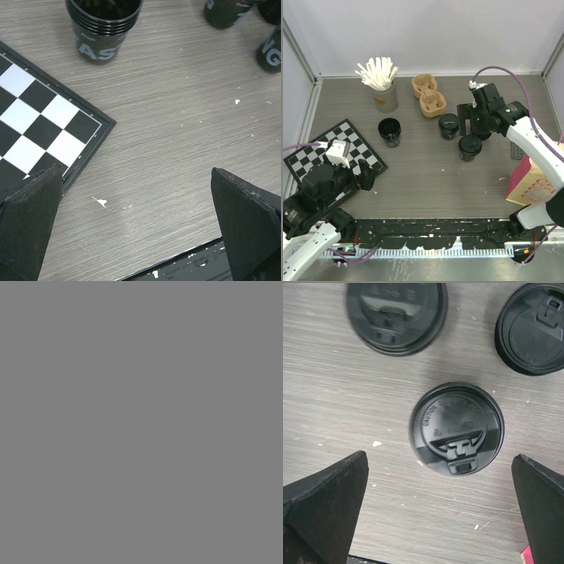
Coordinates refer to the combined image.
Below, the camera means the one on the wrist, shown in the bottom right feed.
The lidded cup at x=457, y=436 has a width of 8.7 cm.
